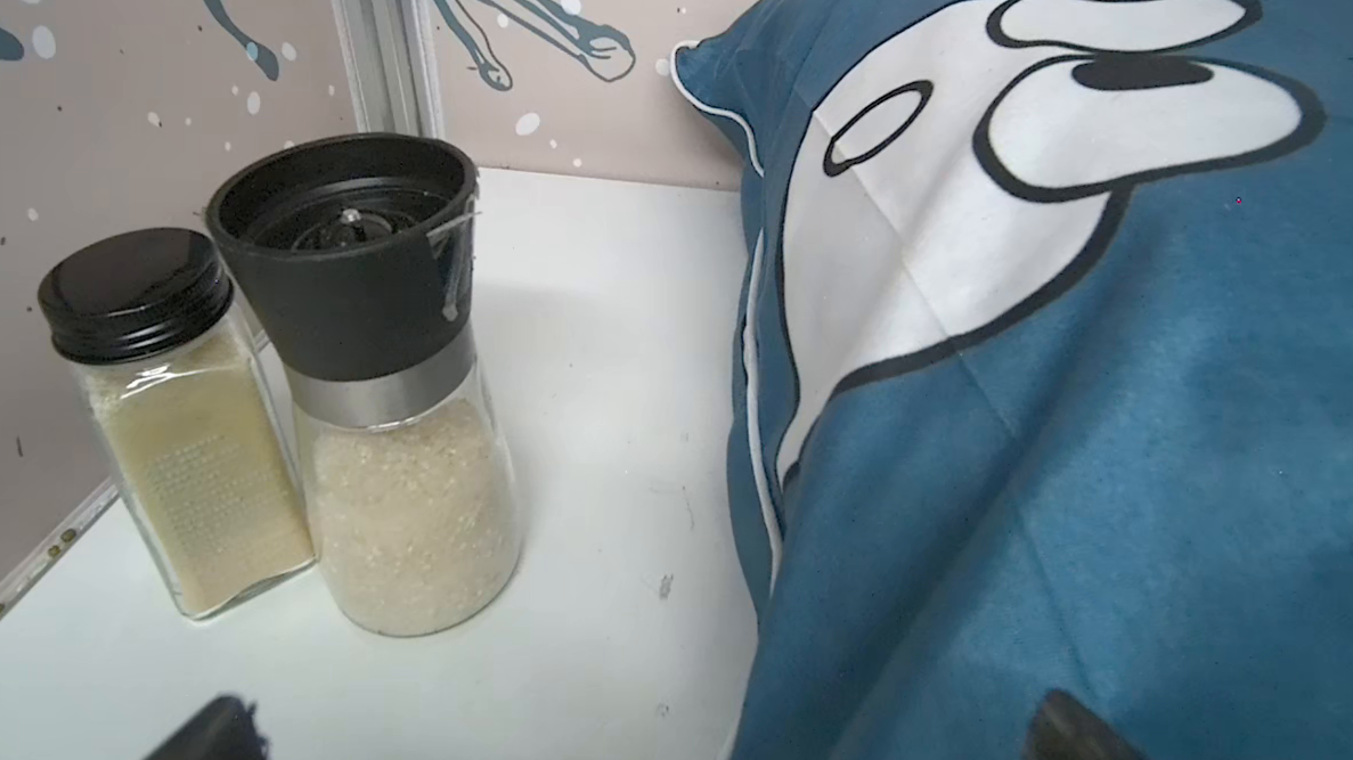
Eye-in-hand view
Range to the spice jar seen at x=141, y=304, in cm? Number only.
18.5
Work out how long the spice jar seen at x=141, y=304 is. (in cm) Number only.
10.6
